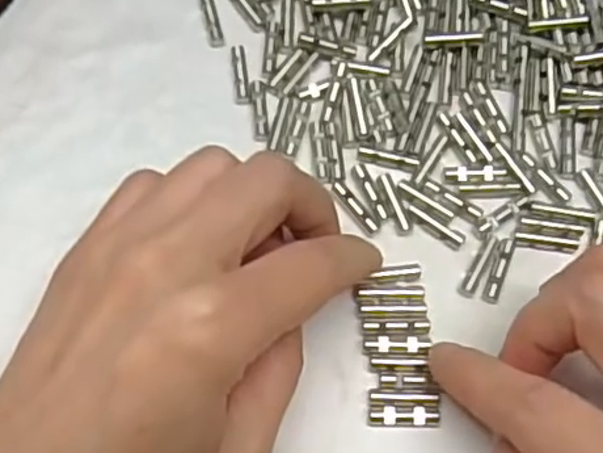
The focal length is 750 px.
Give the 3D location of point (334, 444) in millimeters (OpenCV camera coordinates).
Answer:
(9, 61, 213)

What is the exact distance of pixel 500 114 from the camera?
0.246 metres

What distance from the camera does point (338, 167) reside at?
238mm

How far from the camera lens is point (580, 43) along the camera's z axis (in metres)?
0.252

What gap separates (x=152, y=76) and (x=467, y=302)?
0.126 meters

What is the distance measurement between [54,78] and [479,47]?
143 mm

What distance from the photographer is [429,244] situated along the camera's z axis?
0.235 meters

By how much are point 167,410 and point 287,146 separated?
106 millimetres

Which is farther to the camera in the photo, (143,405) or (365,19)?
(365,19)

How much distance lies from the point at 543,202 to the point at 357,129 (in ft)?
0.208

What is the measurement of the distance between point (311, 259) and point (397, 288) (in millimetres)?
53

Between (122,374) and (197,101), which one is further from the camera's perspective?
(197,101)

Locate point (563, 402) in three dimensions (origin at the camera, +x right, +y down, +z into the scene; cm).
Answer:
(6.0, 4.0, 17.2)

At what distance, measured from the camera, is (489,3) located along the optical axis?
0.254 m

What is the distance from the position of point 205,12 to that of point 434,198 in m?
0.102

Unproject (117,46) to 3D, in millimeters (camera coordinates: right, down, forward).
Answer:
(-63, -62, 254)

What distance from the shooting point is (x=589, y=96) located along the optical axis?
24.6 cm

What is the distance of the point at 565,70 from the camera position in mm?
248

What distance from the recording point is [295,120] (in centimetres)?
24.3

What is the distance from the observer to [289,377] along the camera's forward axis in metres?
0.196

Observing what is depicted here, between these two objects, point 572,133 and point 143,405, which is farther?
point 572,133
